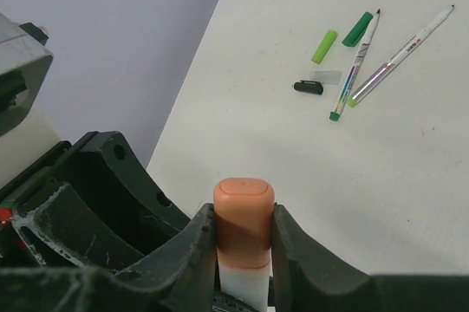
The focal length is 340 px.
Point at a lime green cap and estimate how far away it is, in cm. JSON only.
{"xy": [330, 36], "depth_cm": 41.0}
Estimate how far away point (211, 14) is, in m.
0.738
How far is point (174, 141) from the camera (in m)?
0.623
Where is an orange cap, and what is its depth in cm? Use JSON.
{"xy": [244, 201], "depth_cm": 12.7}
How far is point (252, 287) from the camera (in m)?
0.156
